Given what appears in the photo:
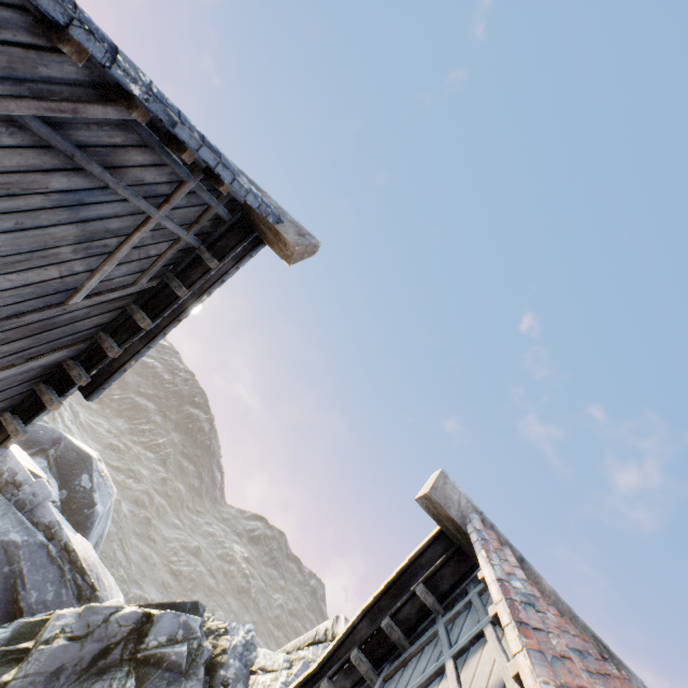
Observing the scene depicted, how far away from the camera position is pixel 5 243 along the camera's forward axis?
232 centimetres

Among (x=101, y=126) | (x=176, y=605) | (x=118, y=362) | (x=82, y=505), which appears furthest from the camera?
(x=82, y=505)

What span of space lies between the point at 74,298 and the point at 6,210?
91 centimetres

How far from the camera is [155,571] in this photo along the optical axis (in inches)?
1730

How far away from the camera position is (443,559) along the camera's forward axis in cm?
323

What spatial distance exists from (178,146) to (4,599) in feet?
41.2

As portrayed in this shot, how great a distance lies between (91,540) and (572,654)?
23716mm

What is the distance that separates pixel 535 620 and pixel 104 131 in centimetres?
404

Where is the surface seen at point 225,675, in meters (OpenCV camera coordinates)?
(-2.64, 7.38, 7.66)

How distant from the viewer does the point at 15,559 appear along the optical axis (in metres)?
9.06

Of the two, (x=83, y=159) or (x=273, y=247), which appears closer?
(x=83, y=159)

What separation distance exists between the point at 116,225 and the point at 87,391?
1.77 meters

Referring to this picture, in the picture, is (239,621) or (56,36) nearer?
(56,36)

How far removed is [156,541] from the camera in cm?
5050

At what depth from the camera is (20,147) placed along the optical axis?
201 centimetres

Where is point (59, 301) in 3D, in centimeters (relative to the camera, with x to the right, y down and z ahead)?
(-241, -36, 292)

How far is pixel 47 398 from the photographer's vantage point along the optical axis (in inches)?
133

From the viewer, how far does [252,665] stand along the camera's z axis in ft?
27.1

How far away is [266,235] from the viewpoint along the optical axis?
3.53 meters

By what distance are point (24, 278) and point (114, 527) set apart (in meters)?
47.4

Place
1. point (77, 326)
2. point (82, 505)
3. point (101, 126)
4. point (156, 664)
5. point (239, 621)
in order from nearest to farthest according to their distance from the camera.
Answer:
1. point (101, 126)
2. point (77, 326)
3. point (156, 664)
4. point (82, 505)
5. point (239, 621)

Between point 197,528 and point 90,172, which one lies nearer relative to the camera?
point 90,172

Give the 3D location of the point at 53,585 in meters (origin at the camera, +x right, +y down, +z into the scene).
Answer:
(-8.00, 6.64, 9.47)
